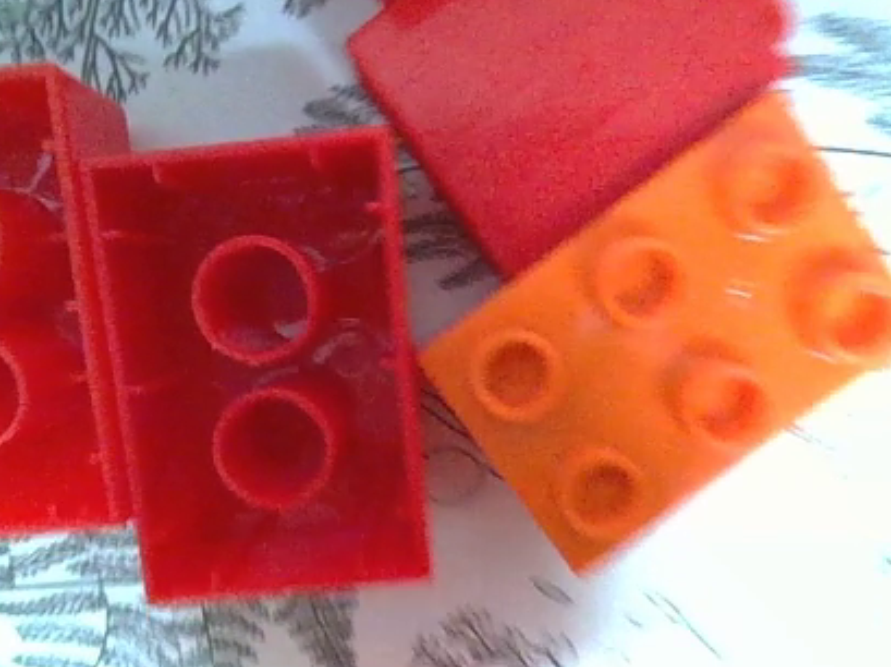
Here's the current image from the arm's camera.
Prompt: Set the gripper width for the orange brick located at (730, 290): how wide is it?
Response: about 0.029 m

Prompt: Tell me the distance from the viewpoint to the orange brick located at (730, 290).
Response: about 0.090 m

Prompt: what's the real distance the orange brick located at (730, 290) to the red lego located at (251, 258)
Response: about 0.052 m

